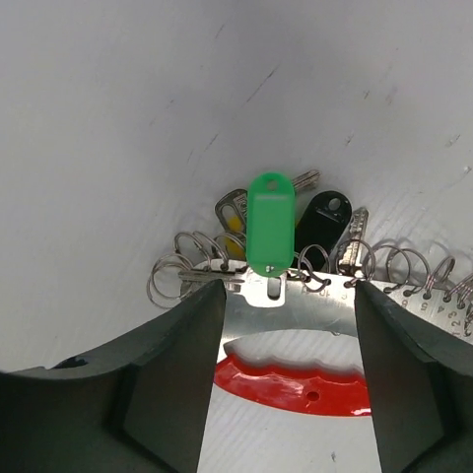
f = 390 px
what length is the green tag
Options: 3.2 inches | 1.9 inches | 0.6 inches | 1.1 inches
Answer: 1.9 inches
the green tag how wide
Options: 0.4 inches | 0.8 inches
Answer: 0.8 inches
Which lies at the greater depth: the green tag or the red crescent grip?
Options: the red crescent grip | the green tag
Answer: the red crescent grip
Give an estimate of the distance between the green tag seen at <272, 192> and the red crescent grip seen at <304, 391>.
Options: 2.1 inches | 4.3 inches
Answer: 4.3 inches
